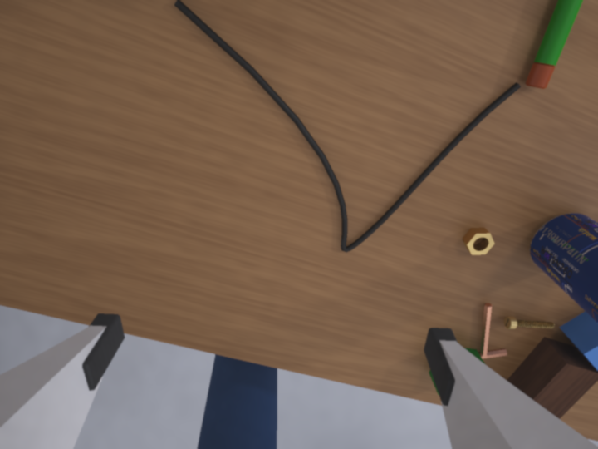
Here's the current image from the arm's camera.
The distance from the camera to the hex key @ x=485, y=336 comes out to 36.4 cm.
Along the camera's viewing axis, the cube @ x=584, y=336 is 35.0 cm out.
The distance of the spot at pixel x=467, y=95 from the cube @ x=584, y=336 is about 24.4 cm.
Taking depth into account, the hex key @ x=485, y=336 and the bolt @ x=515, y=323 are 2.8 cm apart.
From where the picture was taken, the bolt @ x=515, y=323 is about 35.3 cm away.
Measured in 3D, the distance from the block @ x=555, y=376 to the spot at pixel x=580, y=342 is 3.7 cm.
